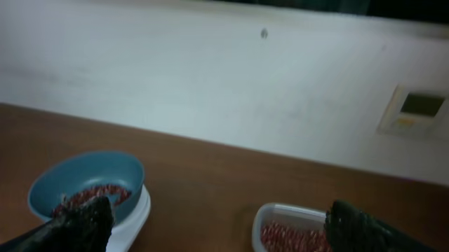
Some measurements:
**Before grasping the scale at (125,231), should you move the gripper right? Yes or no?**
No.

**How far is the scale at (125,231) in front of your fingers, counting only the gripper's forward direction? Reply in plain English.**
I'd say 8.0 inches.

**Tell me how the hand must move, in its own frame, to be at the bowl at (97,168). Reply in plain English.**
Move 9.9 inches left, 7.6 inches down and 11.8 inches forward.

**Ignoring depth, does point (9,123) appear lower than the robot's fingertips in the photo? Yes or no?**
No.

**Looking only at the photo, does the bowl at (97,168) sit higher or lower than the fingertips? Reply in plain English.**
The bowl at (97,168) is higher in the photo.

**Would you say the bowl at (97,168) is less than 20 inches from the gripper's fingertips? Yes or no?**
Yes.

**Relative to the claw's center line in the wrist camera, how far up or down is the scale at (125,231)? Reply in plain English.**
I'd say 10.0 inches down.

